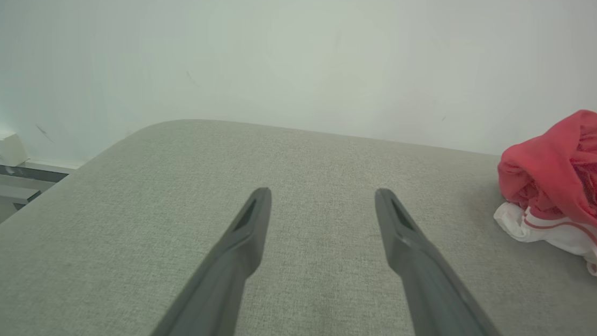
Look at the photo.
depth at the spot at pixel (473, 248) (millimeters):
218
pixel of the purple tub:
not in this picture
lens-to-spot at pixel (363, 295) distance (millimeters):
182
